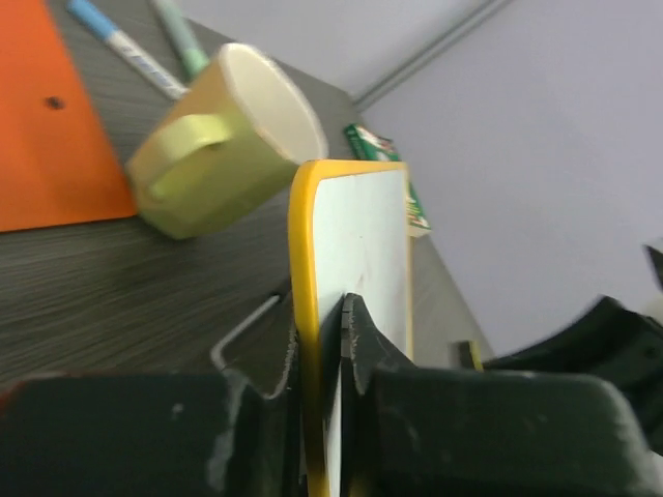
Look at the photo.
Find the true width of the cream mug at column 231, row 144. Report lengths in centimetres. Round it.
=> 7 cm
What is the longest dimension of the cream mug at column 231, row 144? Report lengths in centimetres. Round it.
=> 12 cm
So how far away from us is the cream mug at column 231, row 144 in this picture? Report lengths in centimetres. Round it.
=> 21 cm
